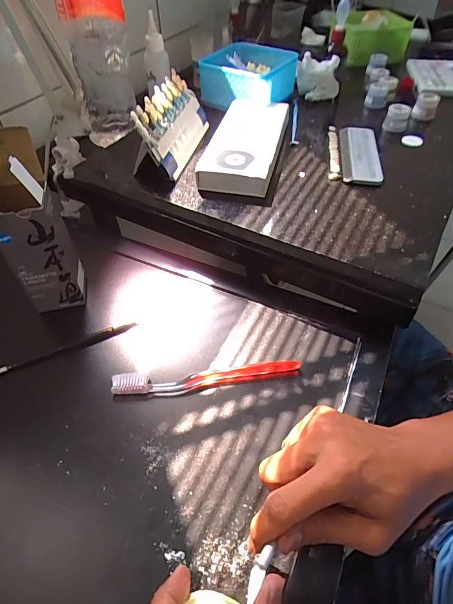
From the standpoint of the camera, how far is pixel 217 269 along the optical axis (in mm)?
480

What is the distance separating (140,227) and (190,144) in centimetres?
13.9

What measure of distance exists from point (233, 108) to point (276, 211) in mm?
272

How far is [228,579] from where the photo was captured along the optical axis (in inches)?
10.72

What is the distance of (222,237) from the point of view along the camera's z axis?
44.3 centimetres

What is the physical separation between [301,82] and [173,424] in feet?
1.932

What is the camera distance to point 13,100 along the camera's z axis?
0.595m

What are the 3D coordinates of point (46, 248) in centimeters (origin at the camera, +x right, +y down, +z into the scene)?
(-18.2, -5.4, 37.0)

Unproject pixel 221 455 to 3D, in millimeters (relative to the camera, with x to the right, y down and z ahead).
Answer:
(-5, 137, 329)

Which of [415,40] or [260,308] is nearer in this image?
[260,308]

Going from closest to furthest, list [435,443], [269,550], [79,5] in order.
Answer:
[269,550], [435,443], [79,5]

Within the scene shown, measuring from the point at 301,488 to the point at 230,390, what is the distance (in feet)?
0.458

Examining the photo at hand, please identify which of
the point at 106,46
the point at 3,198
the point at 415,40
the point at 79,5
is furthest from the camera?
the point at 415,40

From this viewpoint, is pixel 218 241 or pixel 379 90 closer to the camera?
pixel 218 241

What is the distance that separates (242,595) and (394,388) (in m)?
0.379

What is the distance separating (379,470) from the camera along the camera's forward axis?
25.1 cm

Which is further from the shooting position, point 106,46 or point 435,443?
point 106,46

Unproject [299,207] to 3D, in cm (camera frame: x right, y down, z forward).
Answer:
(8.9, -11.5, 44.5)

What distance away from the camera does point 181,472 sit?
12.59 inches

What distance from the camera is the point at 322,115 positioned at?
25.56 inches

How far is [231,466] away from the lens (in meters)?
0.323

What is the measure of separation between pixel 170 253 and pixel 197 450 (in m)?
0.262

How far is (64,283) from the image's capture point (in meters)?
0.410
